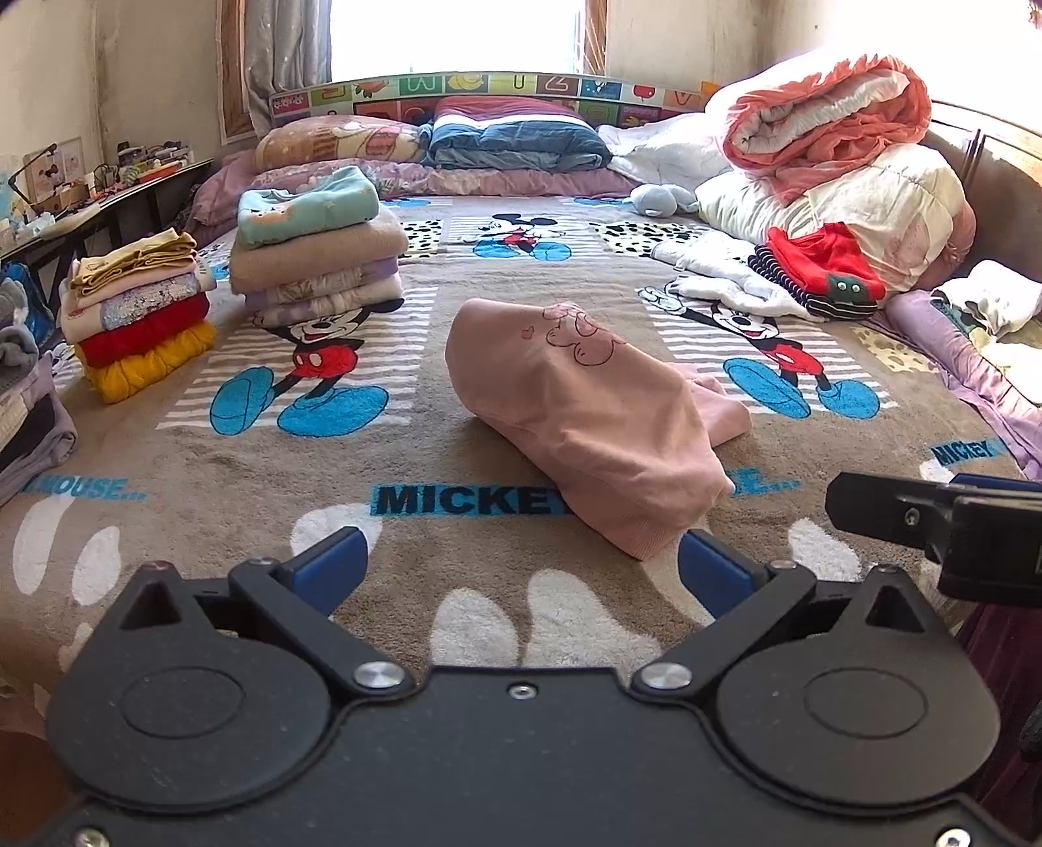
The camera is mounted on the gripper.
Operator: Can you tell how far the pink sweatshirt is from the camera? Reply in plain English.
Robot: I'd say 36.7 centimeters.
Operator: For a two-finger grasp, how wide is the pink sweatshirt? Reply in plain English.
Robot: 12.4 centimeters
Operator: The teal shirt is how far from the camera? Reply in plain English.
Robot: Around 52.9 centimeters.
